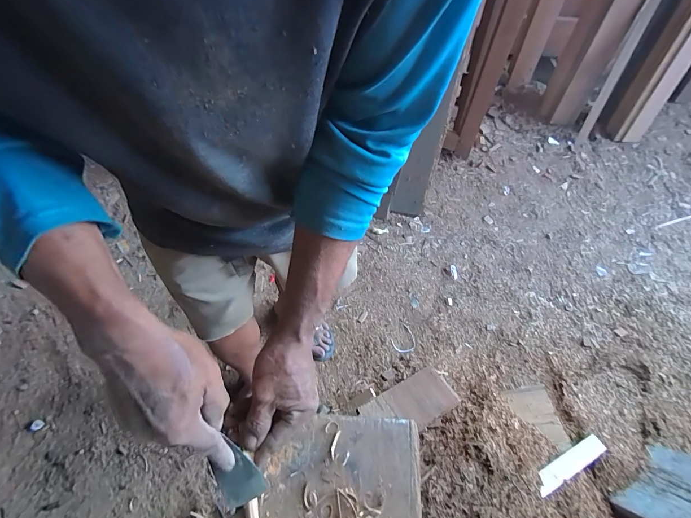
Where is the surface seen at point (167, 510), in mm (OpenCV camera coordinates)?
(-467, 661, 877)

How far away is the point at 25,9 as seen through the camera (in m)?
0.154

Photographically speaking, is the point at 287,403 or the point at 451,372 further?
the point at 451,372

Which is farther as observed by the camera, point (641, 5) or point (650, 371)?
point (641, 5)

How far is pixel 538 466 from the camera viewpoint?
0.878 meters

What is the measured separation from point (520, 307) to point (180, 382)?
1214 millimetres

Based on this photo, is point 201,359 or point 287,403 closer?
point 201,359

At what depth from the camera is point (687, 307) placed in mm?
1252

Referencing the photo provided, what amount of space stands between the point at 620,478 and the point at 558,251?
0.780 metres

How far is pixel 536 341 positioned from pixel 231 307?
104.0 centimetres

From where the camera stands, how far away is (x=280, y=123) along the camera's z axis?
24.3cm

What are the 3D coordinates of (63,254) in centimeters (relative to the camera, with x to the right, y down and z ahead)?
(-21.3, -0.3, 25.3)

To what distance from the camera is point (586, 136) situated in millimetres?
1615

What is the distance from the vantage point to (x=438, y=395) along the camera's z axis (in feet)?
3.302

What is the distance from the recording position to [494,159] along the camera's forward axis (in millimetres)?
1510

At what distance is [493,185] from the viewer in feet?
4.767

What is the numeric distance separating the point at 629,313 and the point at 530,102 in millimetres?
1198

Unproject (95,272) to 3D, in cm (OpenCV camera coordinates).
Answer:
(-19.5, 1.1, 26.0)

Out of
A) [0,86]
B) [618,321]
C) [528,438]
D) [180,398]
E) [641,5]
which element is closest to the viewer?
[0,86]

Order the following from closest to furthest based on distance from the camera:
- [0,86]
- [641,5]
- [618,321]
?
[0,86] < [618,321] < [641,5]

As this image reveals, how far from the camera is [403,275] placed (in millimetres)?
1254

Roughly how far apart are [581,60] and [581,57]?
0.012 metres

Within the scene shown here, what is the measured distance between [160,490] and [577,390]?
1274 mm
